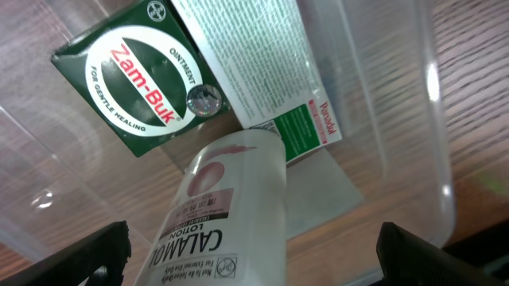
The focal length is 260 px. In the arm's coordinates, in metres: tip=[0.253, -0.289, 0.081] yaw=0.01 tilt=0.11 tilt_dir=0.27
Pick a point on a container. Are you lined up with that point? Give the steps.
Container: pixel (78, 186)
Where the gripper would land: (252, 234)
Error right in the image ≈ -0.115 m
Error up in the image ≈ -0.034 m (measured parallel to the ground, though from here the point appears above the landing spot)
Image right, in the arm's axes = (cos(yaw), sin(yaw)) = (cos(0.01), sin(0.01)) = (1.000, 0.010)
Image up, in the arm's axes = (-sin(yaw), cos(yaw)) = (-0.010, 1.000)
Move = error right × image right + error up × image up = -0.115 × (1.000, 0.010) + (-0.034) × (-0.010, 1.000) = (-0.115, -0.035) m
Goal = tip + move = (0.253, -0.289) + (-0.115, -0.035) = (0.138, -0.324) m
Length of the move = √((-0.115)² + (-0.035)²) = 0.120 m
Lined up (within 0.02 m)? 0.120 ≥ 0.02, so no
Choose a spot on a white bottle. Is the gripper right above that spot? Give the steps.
White bottle: pixel (219, 245)
Where the gripper would land: (252, 234)
Error right in the image ≈ -0.012 m
Error up in the image ≈ 0.005 m (measured parallel to the ground, though from here the point appears below the landing spot)
Image right, in the arm's axes = (cos(yaw), sin(yaw)) = (cos(0.01), sin(0.01)) = (1.000, 0.010)
Image up, in the arm's axes = (-sin(yaw), cos(yaw)) = (-0.010, 1.000)
Move = error right × image right + error up × image up = -0.012 × (1.000, 0.010) + 0.005 × (-0.010, 1.000) = (-0.012, 0.005) m
Goal = tip + move = (0.253, -0.289) + (-0.012, 0.005) = (0.241, -0.284) m
Length of the move = √((-0.012)² + 0.005²) = 0.013 m
Lined up (within 0.02 m)? 0.013 < 0.02, so yes
